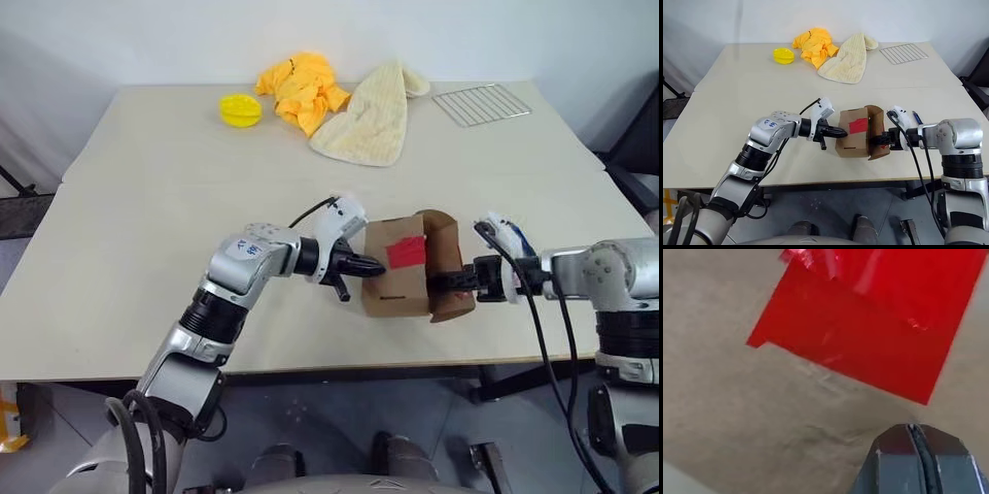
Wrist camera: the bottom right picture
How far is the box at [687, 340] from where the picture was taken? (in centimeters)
10.4 cm

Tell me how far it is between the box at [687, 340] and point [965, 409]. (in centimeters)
6.6 cm

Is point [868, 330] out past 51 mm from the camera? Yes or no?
yes

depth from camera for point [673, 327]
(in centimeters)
10.4 cm

